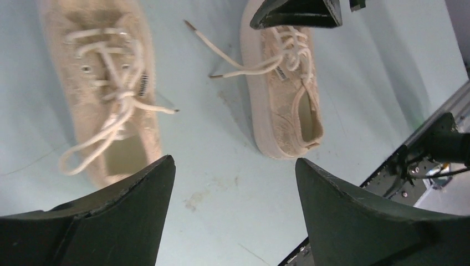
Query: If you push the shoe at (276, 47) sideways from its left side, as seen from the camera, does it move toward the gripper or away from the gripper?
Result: away from the gripper
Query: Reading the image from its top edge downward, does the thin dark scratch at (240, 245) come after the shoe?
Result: yes
